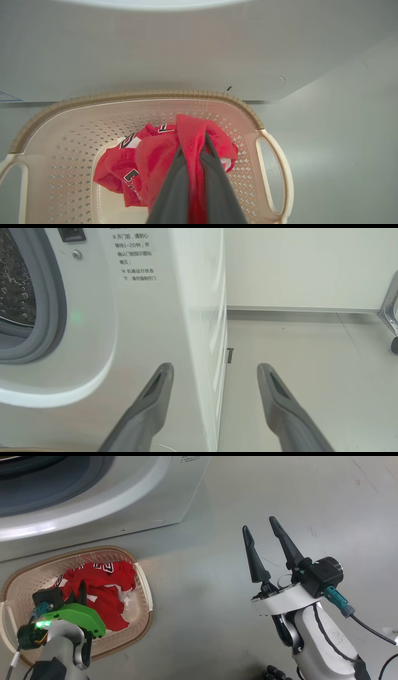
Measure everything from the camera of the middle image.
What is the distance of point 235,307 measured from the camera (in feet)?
2.853

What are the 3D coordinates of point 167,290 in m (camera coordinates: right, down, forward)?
(-0.026, -0.042, 0.183)

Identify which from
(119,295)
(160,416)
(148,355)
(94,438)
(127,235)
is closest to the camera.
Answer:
(160,416)

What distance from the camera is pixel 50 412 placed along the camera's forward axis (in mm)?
341

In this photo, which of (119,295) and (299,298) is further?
(299,298)

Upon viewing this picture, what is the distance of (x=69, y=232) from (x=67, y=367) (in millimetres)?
186

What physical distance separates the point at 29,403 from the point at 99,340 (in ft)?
0.692

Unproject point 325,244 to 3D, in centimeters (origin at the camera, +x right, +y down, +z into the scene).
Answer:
(39.3, -29.7, 66.0)

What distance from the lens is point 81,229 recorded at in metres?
0.179

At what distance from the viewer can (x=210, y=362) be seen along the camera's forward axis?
13.26 inches

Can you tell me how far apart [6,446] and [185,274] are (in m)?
0.618

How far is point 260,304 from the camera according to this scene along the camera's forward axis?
2.753ft

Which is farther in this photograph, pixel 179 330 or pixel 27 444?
pixel 27 444

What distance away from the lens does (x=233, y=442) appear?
1.599 feet

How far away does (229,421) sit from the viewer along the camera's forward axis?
53.3 cm

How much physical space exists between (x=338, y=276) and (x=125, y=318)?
30.17 inches

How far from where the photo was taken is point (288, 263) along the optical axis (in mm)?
720

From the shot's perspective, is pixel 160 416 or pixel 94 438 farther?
pixel 94 438

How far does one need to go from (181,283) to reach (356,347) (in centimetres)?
77.8

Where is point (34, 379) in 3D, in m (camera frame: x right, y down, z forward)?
(-0.252, 0.060, 0.330)

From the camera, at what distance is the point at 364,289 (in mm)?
721

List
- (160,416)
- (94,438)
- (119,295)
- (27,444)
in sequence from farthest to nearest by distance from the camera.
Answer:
(27,444) → (94,438) → (119,295) → (160,416)

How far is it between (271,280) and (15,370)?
0.745m
